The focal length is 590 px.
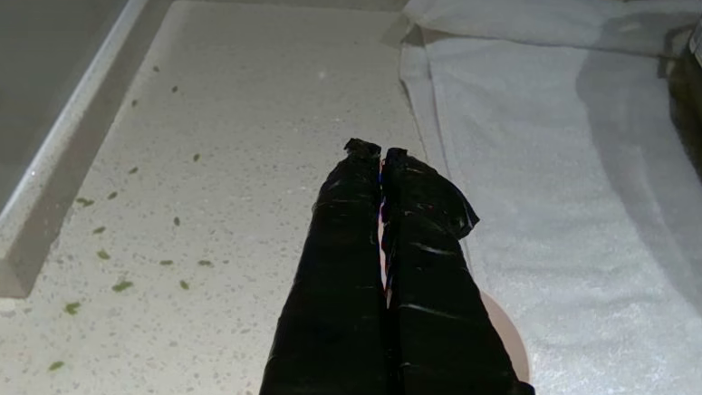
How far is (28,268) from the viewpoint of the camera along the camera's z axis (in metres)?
0.363

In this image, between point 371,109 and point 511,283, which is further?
point 371,109

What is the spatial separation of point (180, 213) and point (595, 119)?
358mm

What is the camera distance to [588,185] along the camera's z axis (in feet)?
1.525

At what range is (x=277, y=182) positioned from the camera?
45.4 centimetres

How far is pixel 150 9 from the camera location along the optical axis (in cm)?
59.4

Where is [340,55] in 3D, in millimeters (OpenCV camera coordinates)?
(-11, -140, 592)

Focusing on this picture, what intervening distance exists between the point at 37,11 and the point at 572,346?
41.2 centimetres

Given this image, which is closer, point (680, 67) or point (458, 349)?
point (458, 349)

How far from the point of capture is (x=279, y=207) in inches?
17.04

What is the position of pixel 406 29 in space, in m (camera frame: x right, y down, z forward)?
(0.058, -0.177, 0.633)

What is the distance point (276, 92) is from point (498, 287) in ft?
0.890

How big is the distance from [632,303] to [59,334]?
0.361m

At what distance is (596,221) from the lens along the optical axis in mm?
438

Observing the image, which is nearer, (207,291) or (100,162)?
(207,291)

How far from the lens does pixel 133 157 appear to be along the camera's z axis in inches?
18.31

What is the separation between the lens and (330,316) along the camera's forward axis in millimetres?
89

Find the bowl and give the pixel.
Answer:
[510,336]
